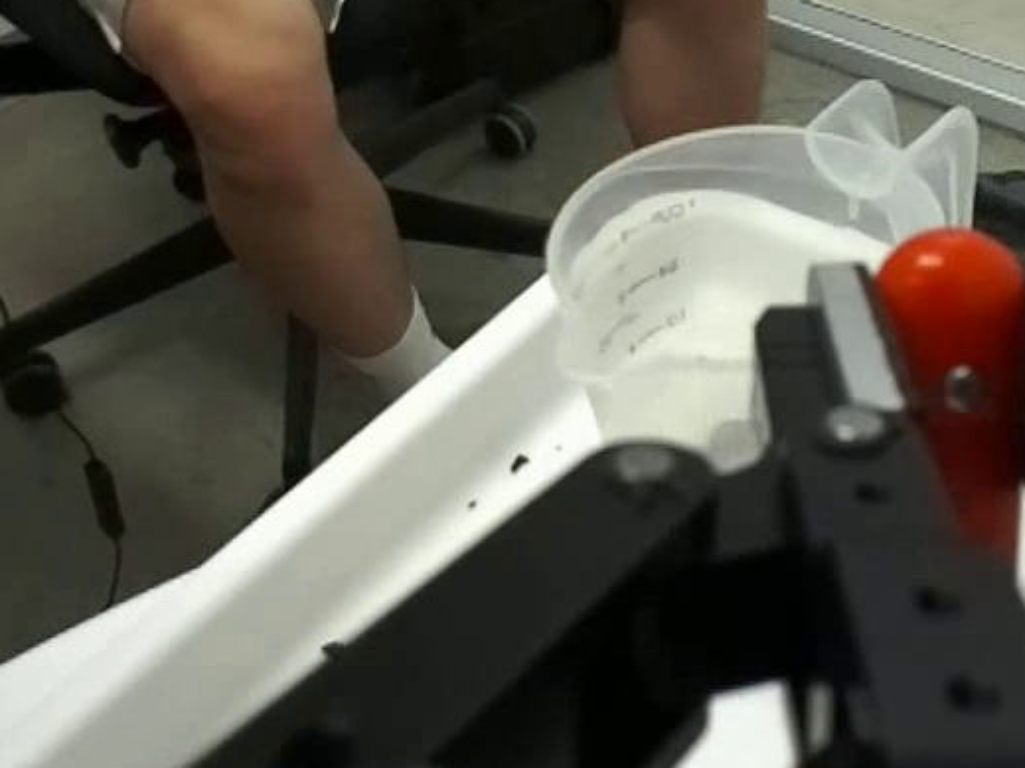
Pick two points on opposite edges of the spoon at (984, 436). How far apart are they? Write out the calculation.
True span: about 3.8 cm
Endpoints: (939, 230), (1010, 552)
Span in the image = sqrt((1010 - 939)^2 + (552 - 230)^2) = 330 px
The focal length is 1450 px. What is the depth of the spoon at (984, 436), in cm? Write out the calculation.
Distance from the camera = focal length * true span / span in the image = 1450 * 3.8 / 330 = 16.7 cm
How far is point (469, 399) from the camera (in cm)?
35.9
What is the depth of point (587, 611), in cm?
10.3
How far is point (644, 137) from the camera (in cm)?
122.0
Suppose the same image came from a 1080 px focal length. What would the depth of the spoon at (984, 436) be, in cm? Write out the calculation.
Distance from the camera = focal length * true span / span in the image = 1080 * 3.8 / 330 = 12.4 cm
